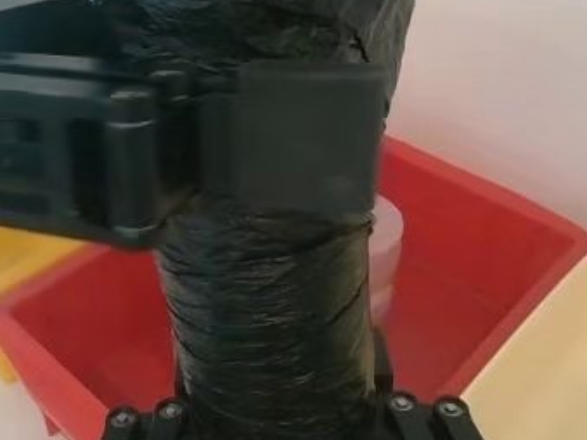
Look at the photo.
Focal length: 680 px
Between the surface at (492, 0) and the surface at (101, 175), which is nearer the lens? The surface at (101, 175)
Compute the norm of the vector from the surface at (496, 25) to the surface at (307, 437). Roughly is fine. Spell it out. Thirty-one centimetres
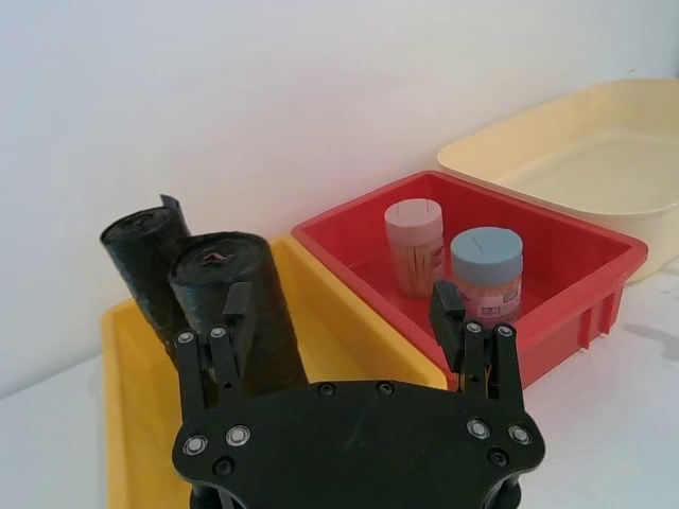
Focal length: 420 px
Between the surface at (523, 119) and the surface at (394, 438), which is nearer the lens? The surface at (394, 438)
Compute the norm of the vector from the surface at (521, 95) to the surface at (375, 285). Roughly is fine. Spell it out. Forty-one centimetres
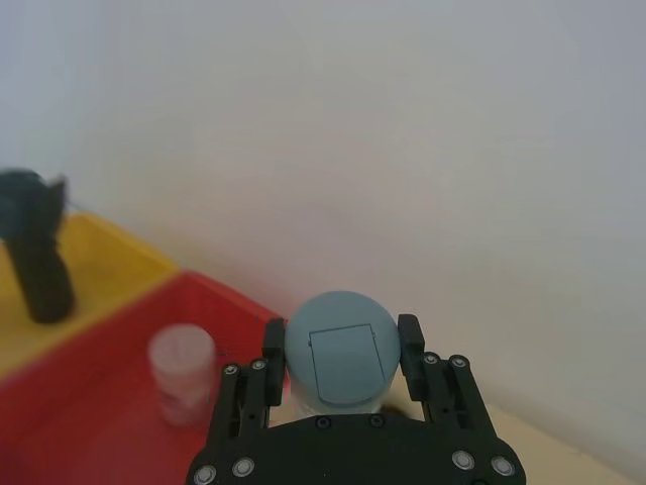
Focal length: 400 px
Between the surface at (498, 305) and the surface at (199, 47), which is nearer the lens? The surface at (498, 305)
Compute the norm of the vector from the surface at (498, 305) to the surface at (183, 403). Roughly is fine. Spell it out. Twenty-seven centimetres
